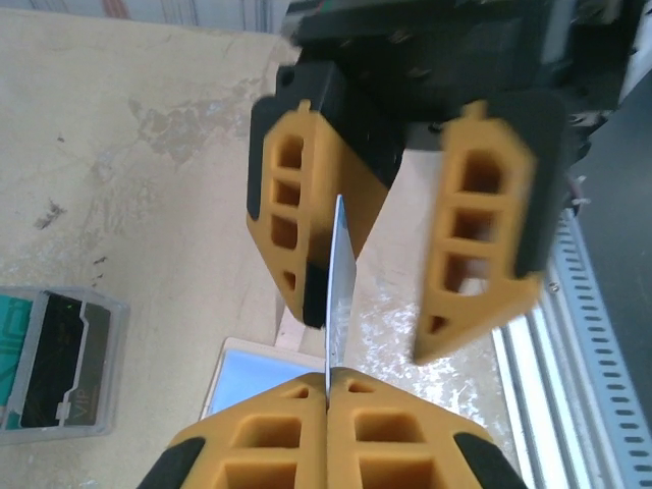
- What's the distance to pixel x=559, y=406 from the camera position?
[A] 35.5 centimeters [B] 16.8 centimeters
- [A] 35.5 centimeters
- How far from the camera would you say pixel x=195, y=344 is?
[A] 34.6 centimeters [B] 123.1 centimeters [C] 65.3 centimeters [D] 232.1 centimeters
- [A] 34.6 centimeters
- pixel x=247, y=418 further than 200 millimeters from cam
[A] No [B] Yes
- [A] No
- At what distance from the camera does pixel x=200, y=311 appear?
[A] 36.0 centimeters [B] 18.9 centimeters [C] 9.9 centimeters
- [A] 36.0 centimeters
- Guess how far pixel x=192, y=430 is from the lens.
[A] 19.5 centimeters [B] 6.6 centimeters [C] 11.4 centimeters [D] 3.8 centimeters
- [B] 6.6 centimeters
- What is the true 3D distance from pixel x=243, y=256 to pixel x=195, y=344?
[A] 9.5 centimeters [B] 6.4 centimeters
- [A] 9.5 centimeters
